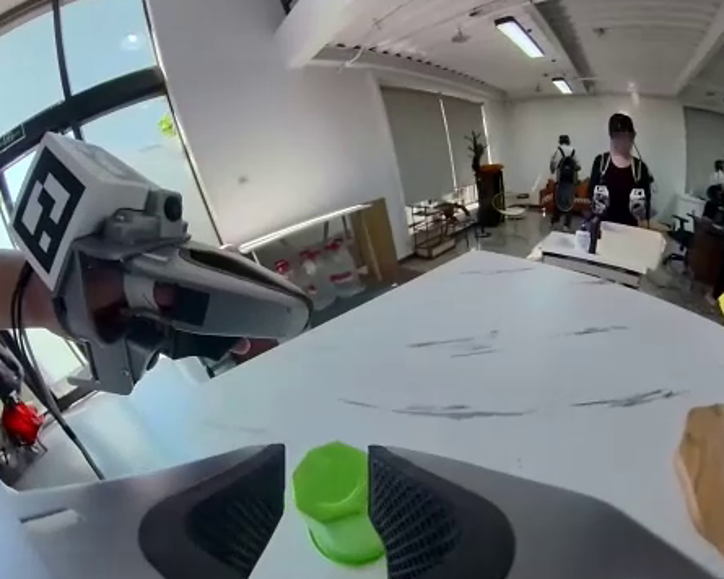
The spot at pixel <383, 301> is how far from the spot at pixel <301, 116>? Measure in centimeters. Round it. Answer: It comes to 280 cm.
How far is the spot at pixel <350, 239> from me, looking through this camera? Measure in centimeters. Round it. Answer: I'd say 267 cm.
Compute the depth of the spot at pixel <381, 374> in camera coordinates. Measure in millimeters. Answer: The camera is 295 mm from the spot at pixel <381, 374>.
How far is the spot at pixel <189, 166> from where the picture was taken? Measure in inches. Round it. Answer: Roughly 75 in from the viewpoint.
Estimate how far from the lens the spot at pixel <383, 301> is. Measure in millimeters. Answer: 473 mm.
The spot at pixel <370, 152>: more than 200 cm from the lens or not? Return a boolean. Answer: True
